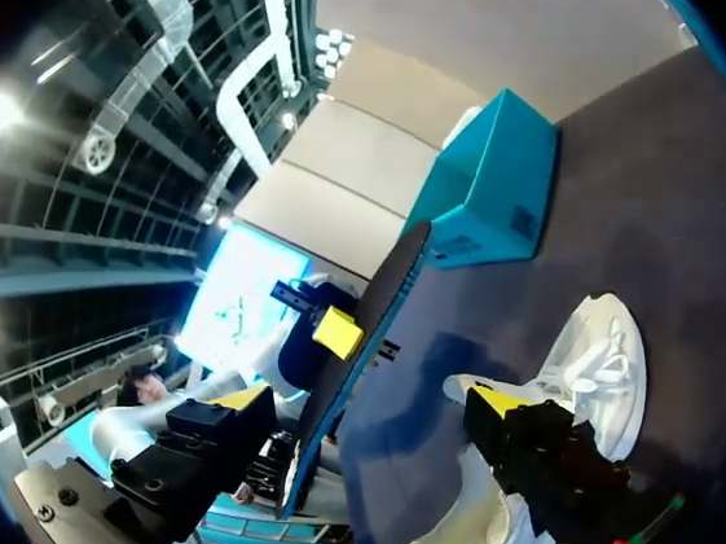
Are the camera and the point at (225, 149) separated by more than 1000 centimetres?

no

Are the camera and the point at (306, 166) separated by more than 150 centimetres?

yes

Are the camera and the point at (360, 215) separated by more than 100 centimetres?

yes

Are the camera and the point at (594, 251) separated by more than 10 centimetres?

yes

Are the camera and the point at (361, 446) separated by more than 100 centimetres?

no

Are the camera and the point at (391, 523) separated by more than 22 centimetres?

yes

